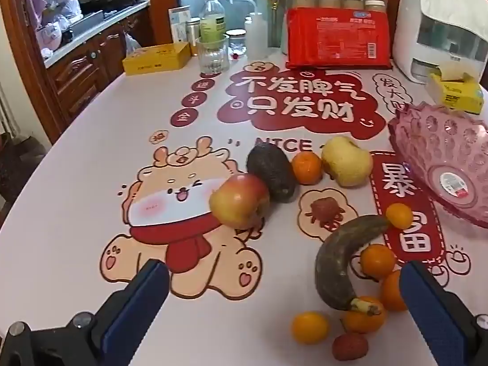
width (the pear at pixel 348,163) - 2.8 inches
the apple at pixel 239,203 width across - 2.6 inches
true distance the apple at pixel 239,203 to the pear at pixel 348,163 - 5.8 inches
the avocado at pixel 266,161 distance from lens - 13.3 inches
closest to lens, the pear at pixel 348,163 or the small orange at pixel 377,261 - the small orange
